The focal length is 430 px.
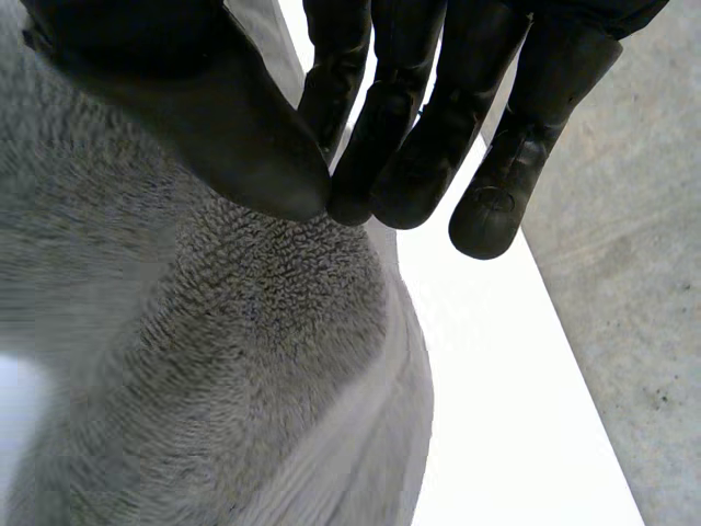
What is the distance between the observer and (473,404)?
0.38 meters

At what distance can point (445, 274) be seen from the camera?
0.44 meters

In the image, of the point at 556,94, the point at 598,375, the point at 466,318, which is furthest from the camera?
the point at 598,375

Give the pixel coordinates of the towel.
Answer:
(218,362)

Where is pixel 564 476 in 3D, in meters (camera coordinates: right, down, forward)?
(0.218, 0.217, 0.428)

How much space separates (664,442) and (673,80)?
45.5 centimetres

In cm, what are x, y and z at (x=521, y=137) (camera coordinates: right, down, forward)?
(4.6, -3.2, 11.2)

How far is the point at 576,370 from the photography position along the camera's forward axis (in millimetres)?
566

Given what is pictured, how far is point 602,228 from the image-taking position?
590mm

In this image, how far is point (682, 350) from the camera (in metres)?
0.51

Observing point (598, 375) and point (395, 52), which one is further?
point (598, 375)

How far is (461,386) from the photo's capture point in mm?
382

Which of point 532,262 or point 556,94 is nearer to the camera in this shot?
point 556,94

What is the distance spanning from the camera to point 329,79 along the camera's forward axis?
13.9 centimetres

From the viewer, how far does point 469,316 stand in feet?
1.45

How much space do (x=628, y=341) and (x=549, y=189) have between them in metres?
0.24

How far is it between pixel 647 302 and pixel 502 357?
24.1cm

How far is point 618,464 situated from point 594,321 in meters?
0.18
